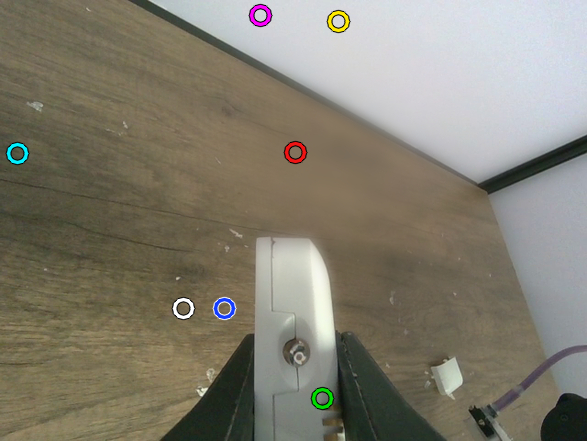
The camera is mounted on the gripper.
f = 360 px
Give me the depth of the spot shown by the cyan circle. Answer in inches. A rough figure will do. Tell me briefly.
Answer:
The depth is 10 in.
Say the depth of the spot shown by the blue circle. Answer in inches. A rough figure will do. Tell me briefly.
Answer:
The depth is 12 in.
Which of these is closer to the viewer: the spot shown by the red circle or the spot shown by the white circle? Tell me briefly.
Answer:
Looks like the spot shown by the white circle.
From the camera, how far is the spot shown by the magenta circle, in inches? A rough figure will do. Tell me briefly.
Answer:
It's 17 in away.
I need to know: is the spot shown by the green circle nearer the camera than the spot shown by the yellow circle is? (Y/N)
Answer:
Y.
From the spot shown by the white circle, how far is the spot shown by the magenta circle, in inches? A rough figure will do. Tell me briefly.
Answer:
The distance is about 14 in.
